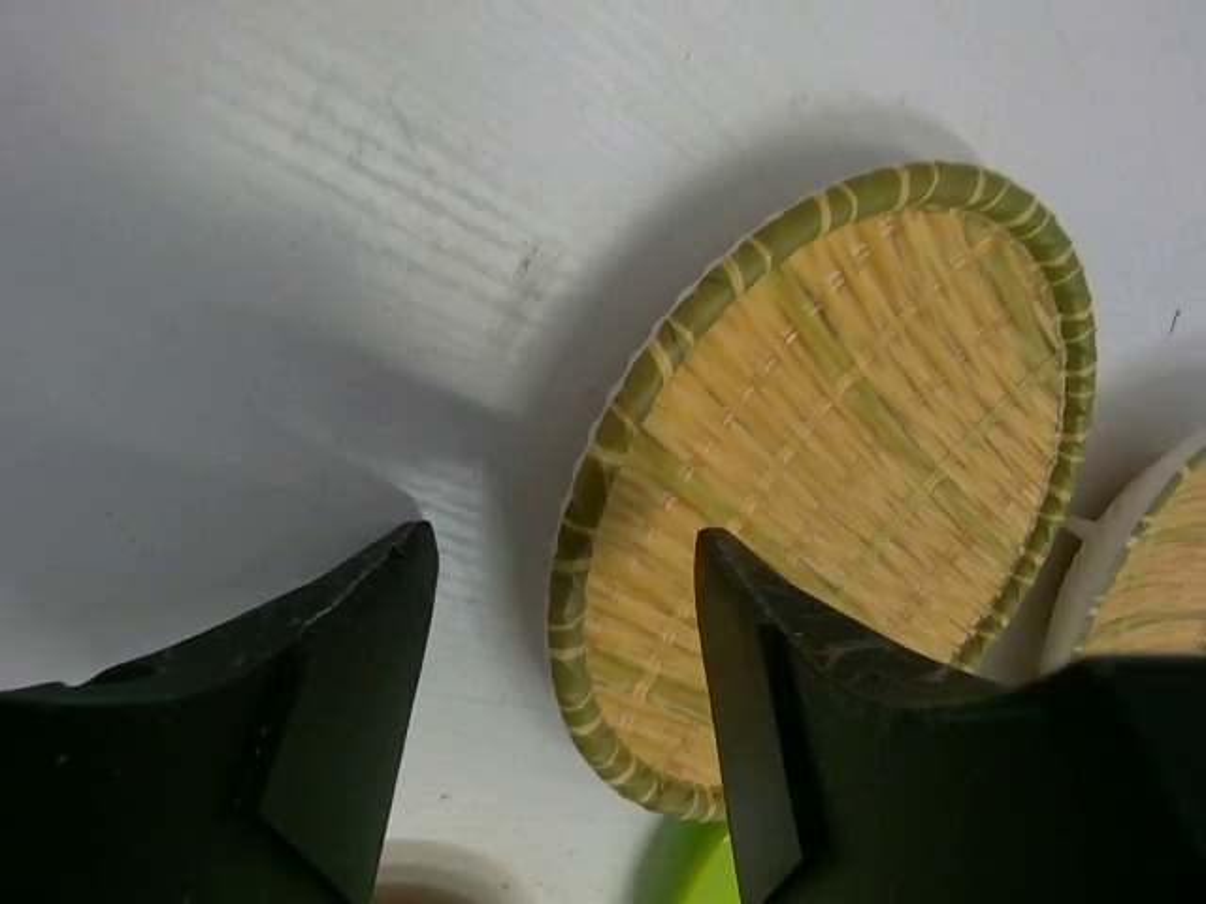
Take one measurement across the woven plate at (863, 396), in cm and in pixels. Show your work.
Real span ≈ 16.8 cm
Edges: (628, 798), (1011, 184)
Span in the image = √((1011 − 628)² + (798 − 184)²) = 724 px
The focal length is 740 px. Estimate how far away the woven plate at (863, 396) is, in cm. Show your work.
Depth = focal length × real span ÷ span in the image = 740 × 16.8 ÷ 724 = 17.2 cm
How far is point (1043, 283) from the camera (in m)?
0.19
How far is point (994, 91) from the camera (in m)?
0.18
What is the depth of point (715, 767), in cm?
20.2
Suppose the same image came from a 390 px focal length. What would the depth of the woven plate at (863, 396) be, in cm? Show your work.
Depth = focal length × real span ÷ span in the image = 390 × 16.8 ÷ 724 = 9.0 cm
